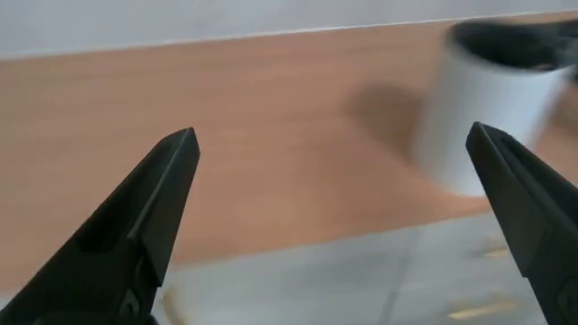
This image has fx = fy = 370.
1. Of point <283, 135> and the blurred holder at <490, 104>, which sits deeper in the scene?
point <283, 135>
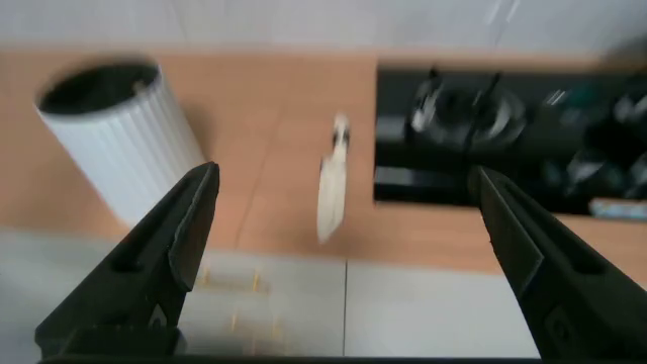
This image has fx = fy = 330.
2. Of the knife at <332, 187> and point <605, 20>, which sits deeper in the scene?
point <605, 20>
